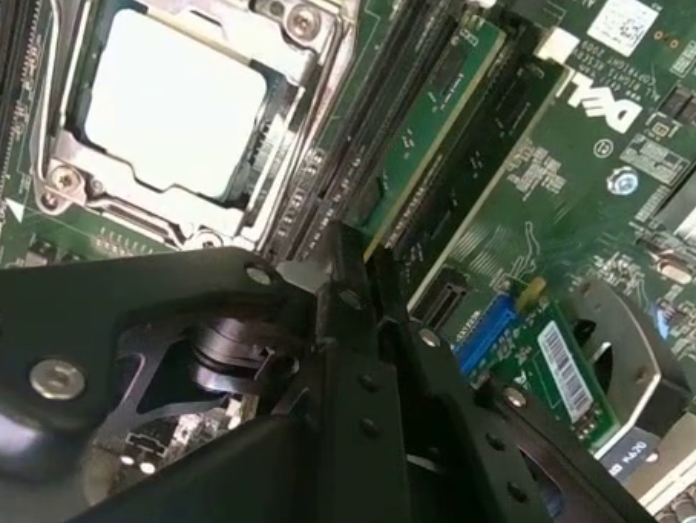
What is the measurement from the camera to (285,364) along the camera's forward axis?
0.393 feet

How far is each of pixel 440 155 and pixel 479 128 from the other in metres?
0.013

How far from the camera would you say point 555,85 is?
13.6cm

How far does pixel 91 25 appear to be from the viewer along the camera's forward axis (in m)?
0.157

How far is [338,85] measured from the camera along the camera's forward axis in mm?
164

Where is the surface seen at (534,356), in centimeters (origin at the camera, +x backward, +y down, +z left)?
(-16.6, 2.6, -5.0)

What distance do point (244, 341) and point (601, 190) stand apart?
0.117m

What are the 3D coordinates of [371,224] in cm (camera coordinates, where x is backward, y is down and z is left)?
(-16.6, -1.0, -0.6)

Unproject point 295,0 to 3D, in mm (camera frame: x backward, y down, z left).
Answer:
(-154, -65, 13)

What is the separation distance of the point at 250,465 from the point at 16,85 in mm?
143

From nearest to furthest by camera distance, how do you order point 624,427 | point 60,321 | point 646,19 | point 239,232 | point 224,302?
point 60,321 → point 224,302 → point 624,427 → point 646,19 → point 239,232

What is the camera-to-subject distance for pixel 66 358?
0.244 feet

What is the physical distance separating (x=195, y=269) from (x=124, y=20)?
0.084 meters

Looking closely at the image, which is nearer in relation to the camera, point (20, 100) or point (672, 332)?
point (20, 100)

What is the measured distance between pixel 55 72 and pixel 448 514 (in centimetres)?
15.2

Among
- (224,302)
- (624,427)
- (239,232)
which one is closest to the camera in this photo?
(224,302)

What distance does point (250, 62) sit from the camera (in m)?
0.159

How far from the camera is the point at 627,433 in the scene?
12.9 centimetres

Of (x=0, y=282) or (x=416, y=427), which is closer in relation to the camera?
(x=0, y=282)

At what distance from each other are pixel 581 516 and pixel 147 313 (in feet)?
0.260

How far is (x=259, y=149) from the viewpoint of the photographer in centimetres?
17.1

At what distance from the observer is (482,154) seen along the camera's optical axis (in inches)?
6.22

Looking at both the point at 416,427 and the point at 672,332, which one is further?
the point at 672,332
